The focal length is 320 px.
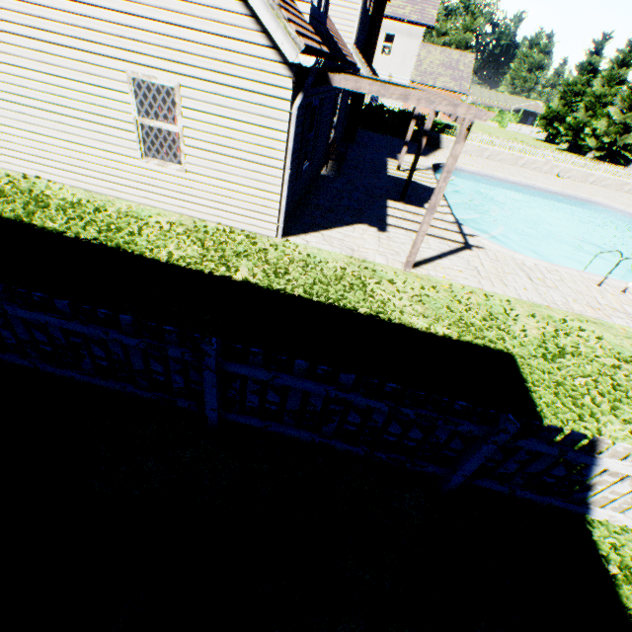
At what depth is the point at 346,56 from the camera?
32.6 feet

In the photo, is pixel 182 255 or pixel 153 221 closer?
pixel 182 255

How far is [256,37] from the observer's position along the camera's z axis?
17.1 feet

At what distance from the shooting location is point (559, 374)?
5.45 meters

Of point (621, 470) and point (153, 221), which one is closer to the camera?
point (621, 470)

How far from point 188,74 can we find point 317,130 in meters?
4.09

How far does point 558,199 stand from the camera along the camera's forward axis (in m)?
19.0

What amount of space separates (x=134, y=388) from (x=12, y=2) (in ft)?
24.3

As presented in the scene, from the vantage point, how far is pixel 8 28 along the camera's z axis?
5.75 metres

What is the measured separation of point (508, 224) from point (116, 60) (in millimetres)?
21461

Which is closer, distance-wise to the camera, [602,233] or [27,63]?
[27,63]

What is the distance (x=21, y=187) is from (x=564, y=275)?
13.7m

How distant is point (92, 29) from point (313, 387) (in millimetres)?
7380

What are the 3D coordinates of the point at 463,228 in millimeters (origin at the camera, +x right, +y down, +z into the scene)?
(4749, -2811, 10164)

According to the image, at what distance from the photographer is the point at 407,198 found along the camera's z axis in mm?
11695

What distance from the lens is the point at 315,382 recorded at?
2.88m

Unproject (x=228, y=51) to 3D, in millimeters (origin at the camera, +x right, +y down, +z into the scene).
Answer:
(-1489, -4500, 5383)

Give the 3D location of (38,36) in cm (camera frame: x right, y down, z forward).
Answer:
(-505, -509, 575)

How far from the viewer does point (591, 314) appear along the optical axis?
7297 mm

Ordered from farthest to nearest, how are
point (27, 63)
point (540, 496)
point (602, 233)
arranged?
1. point (602, 233)
2. point (27, 63)
3. point (540, 496)

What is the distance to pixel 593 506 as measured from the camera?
3.30 m

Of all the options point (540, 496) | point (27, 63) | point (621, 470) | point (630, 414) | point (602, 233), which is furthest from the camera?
point (602, 233)

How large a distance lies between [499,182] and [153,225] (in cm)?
1995
